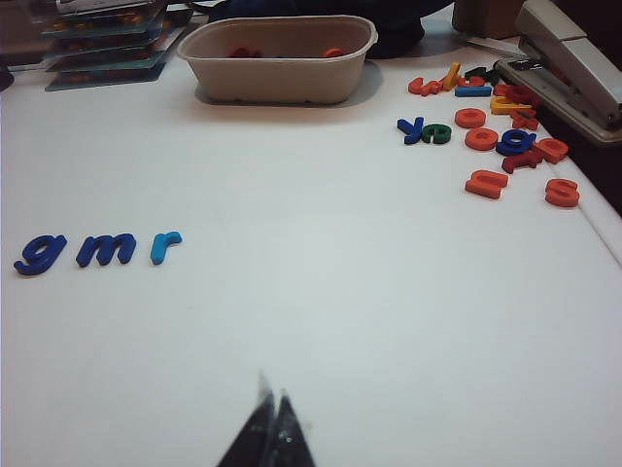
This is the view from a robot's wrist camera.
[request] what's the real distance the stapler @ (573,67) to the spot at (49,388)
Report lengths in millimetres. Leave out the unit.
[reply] 413
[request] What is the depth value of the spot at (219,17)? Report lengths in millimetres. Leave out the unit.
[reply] 540
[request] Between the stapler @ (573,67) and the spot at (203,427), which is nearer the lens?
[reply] spot at (203,427)
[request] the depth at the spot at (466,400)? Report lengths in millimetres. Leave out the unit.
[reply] 198
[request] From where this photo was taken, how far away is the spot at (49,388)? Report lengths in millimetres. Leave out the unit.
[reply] 219
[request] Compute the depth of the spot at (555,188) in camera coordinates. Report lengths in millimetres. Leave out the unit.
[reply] 295
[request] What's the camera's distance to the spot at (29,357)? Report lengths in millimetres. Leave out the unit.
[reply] 235
